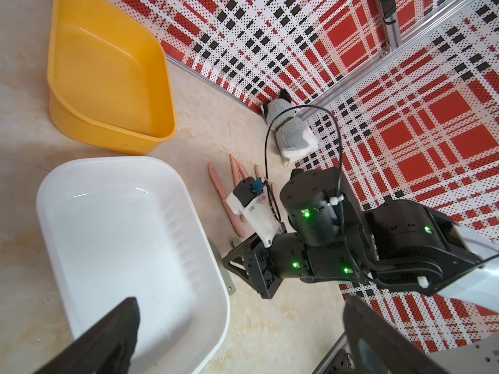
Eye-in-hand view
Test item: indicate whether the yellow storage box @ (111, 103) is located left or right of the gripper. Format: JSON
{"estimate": "left"}
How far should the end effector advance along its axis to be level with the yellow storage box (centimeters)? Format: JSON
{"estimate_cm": 31.4}
